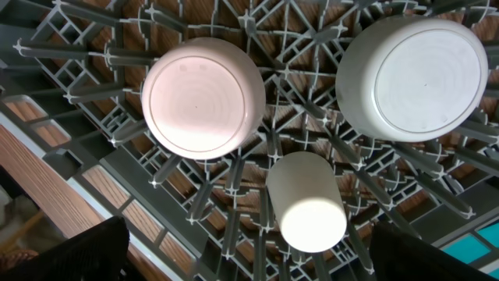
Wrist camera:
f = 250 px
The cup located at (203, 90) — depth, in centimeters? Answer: 20.6
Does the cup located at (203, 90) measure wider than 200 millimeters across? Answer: no
